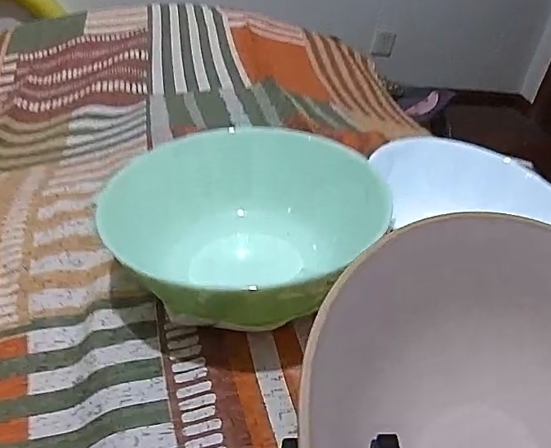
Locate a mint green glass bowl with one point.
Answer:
[246, 227]

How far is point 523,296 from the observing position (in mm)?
158

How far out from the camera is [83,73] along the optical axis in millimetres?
543

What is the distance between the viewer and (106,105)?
1.579ft

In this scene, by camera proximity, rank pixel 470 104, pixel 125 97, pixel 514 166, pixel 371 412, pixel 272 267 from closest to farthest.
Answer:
pixel 371 412 → pixel 272 267 → pixel 514 166 → pixel 125 97 → pixel 470 104

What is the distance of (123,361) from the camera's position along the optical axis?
0.228 metres

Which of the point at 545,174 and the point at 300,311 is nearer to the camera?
the point at 300,311

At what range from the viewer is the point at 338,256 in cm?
25.9

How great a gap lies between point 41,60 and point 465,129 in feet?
5.605

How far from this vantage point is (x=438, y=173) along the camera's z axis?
33.8cm

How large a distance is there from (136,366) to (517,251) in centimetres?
17.3

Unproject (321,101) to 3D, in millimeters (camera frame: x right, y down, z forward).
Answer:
(48, -137, 552)

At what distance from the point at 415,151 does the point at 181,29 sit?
0.425 m

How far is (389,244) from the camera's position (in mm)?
138

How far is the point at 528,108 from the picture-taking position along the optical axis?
7.022 feet

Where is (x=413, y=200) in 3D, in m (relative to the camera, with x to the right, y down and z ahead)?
(0.090, -0.017, 0.327)

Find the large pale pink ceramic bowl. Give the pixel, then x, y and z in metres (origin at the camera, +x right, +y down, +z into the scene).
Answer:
(518, 417), at (0.084, 0.065, 0.152)

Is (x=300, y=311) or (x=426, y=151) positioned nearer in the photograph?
(x=300, y=311)

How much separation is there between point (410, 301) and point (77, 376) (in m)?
0.170
